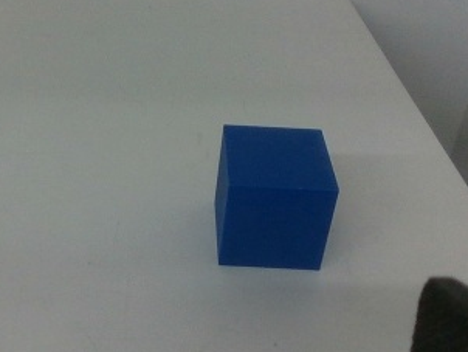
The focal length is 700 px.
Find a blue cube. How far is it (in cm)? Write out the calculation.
Location: (278, 185)
Opposite edges: (273, 267), (280, 129)
Size in pixels = √((280 - 273)² + (267 - 129)²) = 138 px
Physical size ≈ 6.6 cm
Distance from the camera = focal length × physical size / size in pixels = 700 × 6.6 / 138 = 33.5 cm
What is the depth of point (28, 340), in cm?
29.1
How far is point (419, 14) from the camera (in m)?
0.640
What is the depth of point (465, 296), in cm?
10.6
